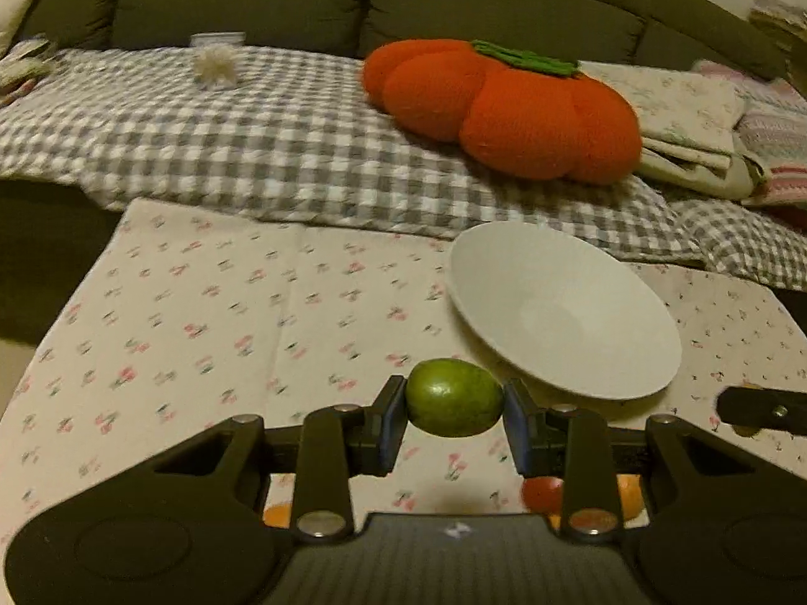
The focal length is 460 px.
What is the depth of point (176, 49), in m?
0.696
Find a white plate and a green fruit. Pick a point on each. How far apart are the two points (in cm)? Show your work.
White plate: pixel (557, 305), depth ≈ 41.7 cm
Green fruit: pixel (454, 398), depth ≈ 13.9 cm
Offset in the image plane ≈ 9.3 cm
Depth offset = 41.7 − 13.9 = 27.8 cm
Total distance = √(offset in the image plane² + depth offset²) = √(9.3² + 27.8²) = 29.3 cm
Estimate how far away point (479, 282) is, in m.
0.375
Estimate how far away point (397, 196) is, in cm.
44.4
